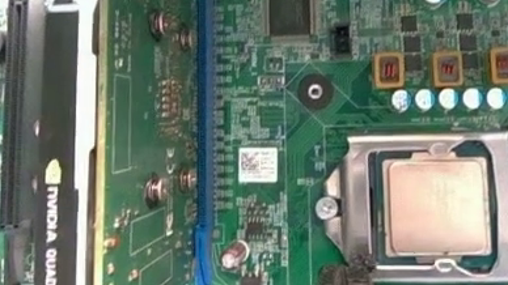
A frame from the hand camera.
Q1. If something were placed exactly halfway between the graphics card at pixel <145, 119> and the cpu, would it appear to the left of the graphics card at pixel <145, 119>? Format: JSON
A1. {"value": "no"}

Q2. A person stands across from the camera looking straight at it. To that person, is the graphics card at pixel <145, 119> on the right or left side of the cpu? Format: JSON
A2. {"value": "right"}

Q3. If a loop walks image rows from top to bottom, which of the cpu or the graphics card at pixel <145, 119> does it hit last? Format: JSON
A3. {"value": "the cpu"}

